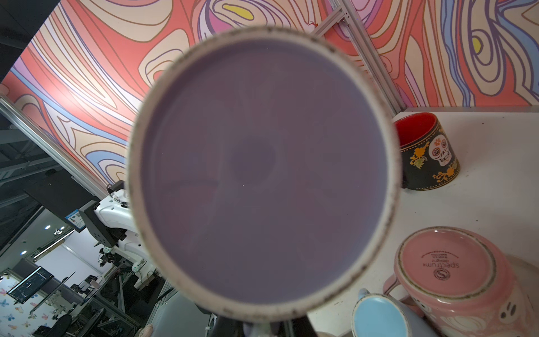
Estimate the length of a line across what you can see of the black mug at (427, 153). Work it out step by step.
Actual size ≈ 14.3 cm
Endpoints: (422, 112), (432, 188)
Apparent size = √((432 − 422)² + (188 − 112)²) = 77 px
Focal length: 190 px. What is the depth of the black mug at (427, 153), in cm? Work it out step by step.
Distance = focal length × actual size ÷ apparent size = 190 × 14.3 ÷ 77 = 35.3 cm
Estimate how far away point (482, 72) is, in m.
0.417
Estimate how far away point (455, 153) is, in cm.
39.5
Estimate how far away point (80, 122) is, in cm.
65.4
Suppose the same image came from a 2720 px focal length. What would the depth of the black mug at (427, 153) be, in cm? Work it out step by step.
Distance = focal length × actual size ÷ apparent size = 2720 × 14.3 ÷ 77 = 505.1 cm
